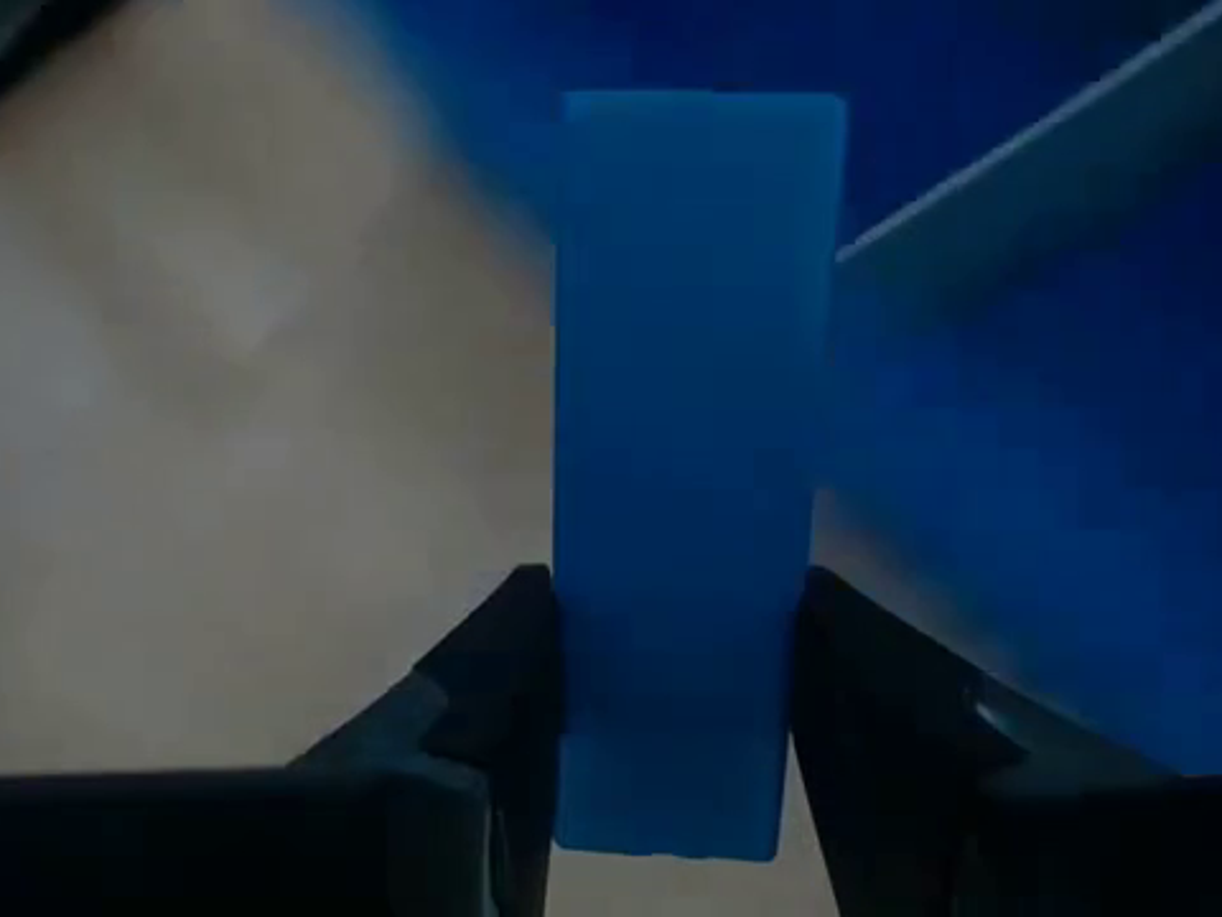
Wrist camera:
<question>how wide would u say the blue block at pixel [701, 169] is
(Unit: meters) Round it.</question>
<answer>0.03 m</answer>
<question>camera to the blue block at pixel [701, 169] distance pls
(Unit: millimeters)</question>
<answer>82 mm</answer>
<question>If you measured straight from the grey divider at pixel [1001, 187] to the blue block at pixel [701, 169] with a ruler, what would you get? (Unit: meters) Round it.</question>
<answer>0.14 m</answer>
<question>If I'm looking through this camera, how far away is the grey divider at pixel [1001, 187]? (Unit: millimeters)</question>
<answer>192 mm</answer>
